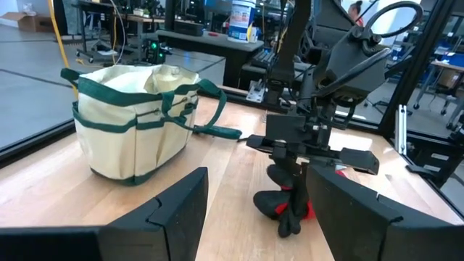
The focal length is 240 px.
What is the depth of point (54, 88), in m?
2.790
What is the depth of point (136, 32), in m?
4.518
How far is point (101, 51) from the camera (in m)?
4.167
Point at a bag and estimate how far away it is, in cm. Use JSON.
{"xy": [130, 115], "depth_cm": 29.0}
